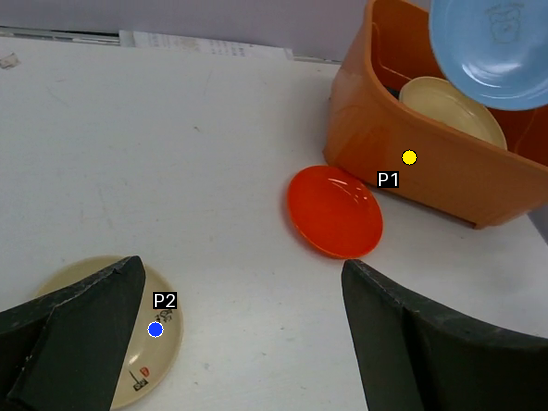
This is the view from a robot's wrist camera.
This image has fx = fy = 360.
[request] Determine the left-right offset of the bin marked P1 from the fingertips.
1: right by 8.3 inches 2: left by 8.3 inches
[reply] 1
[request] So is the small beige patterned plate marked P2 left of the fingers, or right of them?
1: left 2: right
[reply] 1
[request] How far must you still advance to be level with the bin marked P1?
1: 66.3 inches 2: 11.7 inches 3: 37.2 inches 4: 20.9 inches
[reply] 2
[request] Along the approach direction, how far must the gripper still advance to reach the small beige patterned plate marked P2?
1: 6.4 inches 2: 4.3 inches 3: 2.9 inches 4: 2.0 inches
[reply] 3
